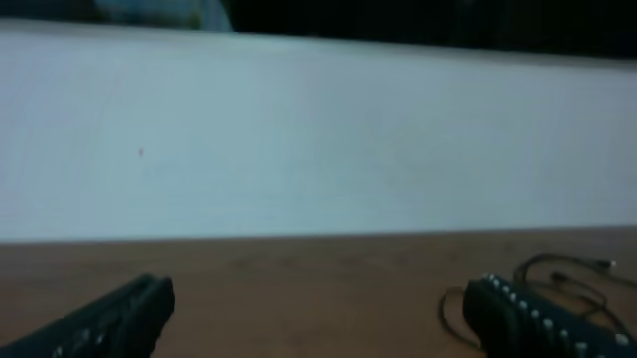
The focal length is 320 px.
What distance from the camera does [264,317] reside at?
42.3 cm

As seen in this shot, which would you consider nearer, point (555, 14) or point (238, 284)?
point (238, 284)

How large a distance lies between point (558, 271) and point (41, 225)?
0.949 meters

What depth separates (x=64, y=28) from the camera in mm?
522

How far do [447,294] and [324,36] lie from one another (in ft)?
1.615

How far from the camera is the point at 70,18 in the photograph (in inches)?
20.99

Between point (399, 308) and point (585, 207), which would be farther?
point (585, 207)

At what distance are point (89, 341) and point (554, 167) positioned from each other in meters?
0.870

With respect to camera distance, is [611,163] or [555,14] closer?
[555,14]

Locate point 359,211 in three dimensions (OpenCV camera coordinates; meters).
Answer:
(0.082, 0.067, 0.684)

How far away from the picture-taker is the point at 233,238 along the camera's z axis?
63.2 cm

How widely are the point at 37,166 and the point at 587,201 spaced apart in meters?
1.154

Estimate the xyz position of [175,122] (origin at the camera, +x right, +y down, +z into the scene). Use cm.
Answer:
(-26.3, -10.3, 58.3)

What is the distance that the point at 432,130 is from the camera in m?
0.655

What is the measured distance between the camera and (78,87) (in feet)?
1.790

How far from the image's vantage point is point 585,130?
70.5 cm

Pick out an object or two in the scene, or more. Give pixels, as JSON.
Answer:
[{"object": "black cables", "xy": [557, 273]}]

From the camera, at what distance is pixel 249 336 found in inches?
15.42
